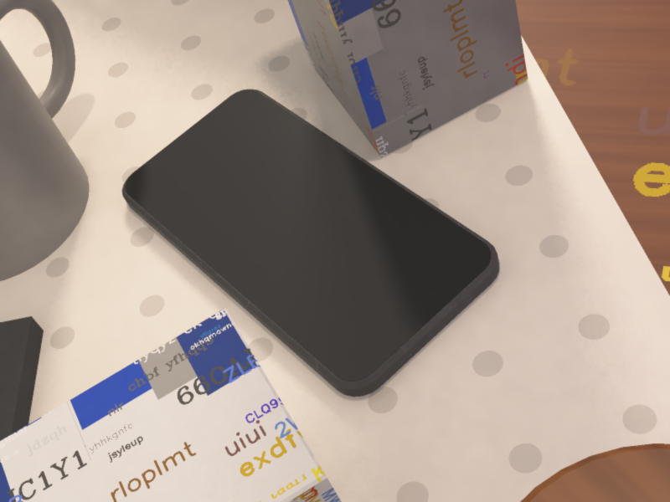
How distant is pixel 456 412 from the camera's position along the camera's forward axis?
1.123 feet

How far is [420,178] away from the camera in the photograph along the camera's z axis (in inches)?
16.07

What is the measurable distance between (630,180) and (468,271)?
0.231 ft

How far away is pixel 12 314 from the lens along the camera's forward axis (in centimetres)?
42.0

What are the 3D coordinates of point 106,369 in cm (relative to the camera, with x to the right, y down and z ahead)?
(-8.4, 4.3, 39.0)

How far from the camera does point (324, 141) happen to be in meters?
0.422

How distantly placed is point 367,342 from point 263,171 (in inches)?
3.81

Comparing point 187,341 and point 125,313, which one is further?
point 125,313

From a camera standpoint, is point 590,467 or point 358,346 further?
point 358,346

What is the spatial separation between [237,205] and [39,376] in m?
0.098

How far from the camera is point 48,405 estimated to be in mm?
387

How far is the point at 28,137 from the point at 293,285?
0.120m

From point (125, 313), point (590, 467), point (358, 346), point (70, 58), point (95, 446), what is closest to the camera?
point (590, 467)

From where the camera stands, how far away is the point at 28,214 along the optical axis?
418mm

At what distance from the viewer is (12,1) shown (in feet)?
1.395

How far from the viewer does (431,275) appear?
368 millimetres

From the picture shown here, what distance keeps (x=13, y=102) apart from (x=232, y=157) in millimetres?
87

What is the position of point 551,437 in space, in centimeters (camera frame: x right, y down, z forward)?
(6.7, 5.8, 32.8)

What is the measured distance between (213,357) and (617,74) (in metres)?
0.215

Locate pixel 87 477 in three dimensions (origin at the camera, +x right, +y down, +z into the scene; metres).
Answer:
(-0.064, 0.059, 0.275)

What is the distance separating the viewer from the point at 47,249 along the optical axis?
0.433 metres

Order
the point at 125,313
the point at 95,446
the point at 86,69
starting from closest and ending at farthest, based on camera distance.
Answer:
the point at 95,446, the point at 125,313, the point at 86,69

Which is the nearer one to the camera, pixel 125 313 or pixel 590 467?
pixel 590 467
